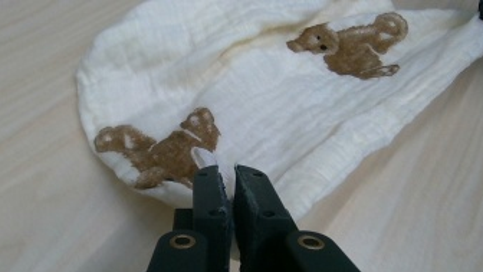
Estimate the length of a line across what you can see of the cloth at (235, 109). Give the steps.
Real size ≈ 19.9 cm
Endpoints: (79, 109), (420, 109)
Size in pixels = 420 - 79 = 341 px
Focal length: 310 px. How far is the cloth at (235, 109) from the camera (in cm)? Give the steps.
Distance from the camera = focal length * real size / size in pixels = 310 * 19.9 / 341 = 18.1 cm
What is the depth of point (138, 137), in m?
0.167
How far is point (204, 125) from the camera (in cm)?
17.0
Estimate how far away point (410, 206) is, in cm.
16.9
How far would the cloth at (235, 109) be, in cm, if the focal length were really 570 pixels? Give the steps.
Distance from the camera = focal length * real size / size in pixels = 570 * 19.9 / 341 = 33.3 cm
